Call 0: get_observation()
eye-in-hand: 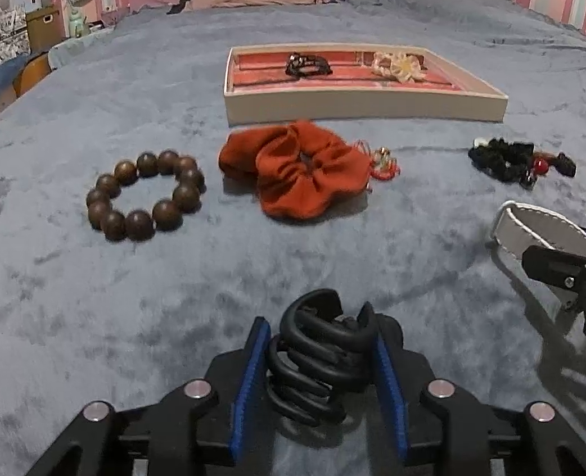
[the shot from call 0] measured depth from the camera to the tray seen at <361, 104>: 327 mm
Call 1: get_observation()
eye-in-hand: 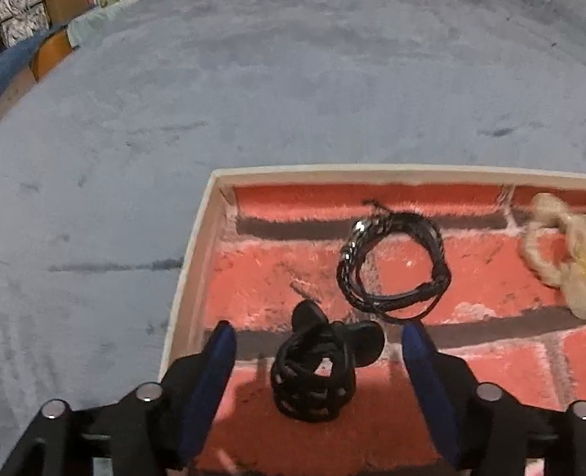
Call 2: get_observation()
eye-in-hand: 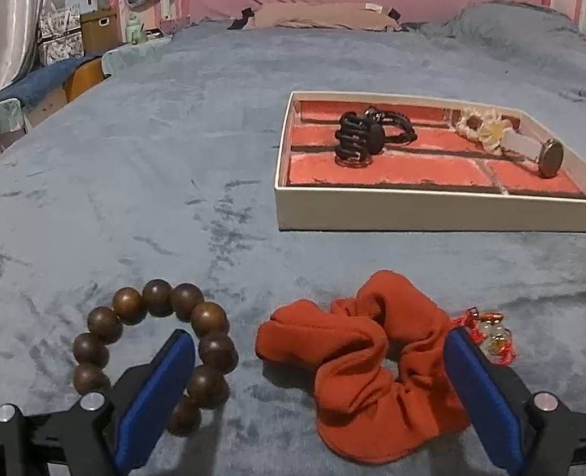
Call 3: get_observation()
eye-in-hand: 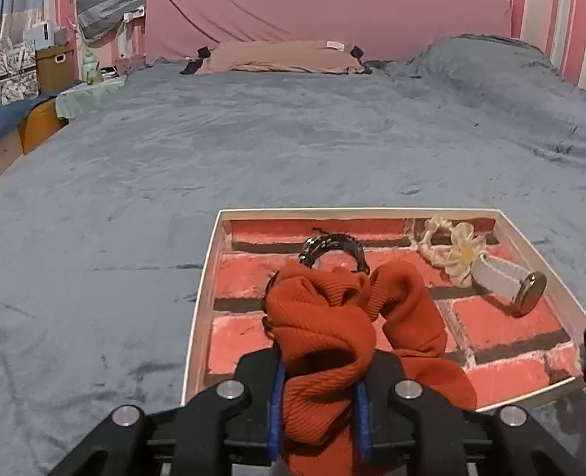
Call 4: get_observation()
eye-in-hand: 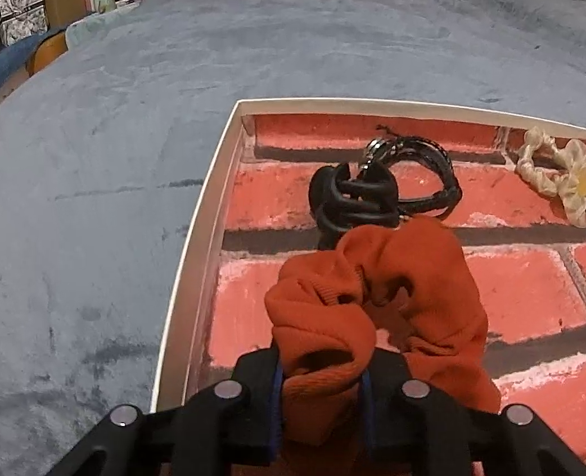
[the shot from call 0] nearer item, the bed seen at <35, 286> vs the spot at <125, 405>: the spot at <125, 405>
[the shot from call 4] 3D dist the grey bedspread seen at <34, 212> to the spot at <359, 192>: 230 mm
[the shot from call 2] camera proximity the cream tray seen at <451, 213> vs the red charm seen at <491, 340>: the red charm
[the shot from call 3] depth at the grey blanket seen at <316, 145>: 597 mm
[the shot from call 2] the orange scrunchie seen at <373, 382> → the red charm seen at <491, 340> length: 83 mm
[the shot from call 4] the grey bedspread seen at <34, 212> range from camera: 205 mm
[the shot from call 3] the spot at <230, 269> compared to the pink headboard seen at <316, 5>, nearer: the spot at <230, 269>
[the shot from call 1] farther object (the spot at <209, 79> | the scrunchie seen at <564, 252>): the spot at <209, 79>
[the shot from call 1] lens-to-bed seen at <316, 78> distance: 364 mm
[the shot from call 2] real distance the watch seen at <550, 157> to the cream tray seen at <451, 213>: 187 mm
